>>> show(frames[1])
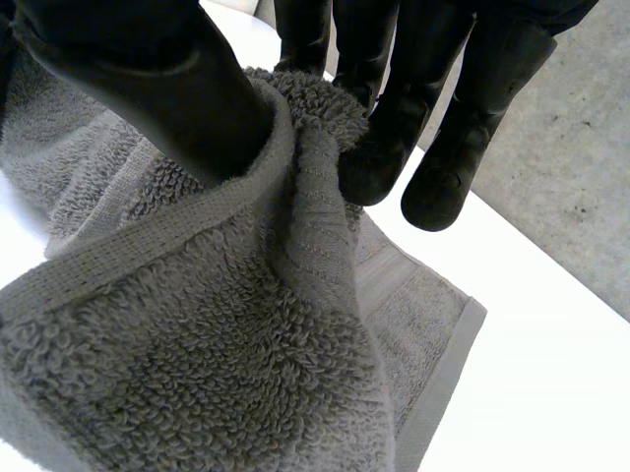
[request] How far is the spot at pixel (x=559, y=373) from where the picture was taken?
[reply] 38 cm
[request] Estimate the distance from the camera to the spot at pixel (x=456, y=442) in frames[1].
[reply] 28 cm
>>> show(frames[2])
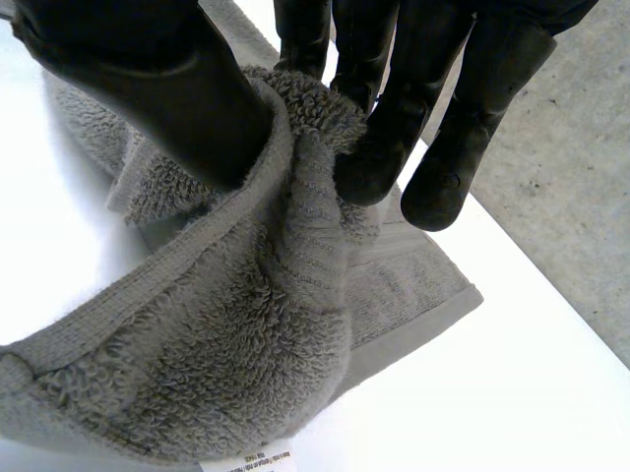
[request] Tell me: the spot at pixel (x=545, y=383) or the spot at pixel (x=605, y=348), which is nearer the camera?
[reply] The spot at pixel (x=545, y=383)
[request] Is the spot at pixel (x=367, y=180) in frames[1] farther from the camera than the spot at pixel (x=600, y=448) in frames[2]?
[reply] No
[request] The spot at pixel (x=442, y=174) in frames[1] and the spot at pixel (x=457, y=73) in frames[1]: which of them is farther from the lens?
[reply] The spot at pixel (x=457, y=73) in frames[1]
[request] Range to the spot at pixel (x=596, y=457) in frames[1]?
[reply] 32 cm
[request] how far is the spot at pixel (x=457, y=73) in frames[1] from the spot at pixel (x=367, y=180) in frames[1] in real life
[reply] 61 cm
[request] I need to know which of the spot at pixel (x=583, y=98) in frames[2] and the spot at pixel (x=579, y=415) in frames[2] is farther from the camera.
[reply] The spot at pixel (x=583, y=98) in frames[2]
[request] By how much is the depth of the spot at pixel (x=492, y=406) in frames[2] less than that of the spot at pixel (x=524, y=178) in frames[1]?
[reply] 24 cm
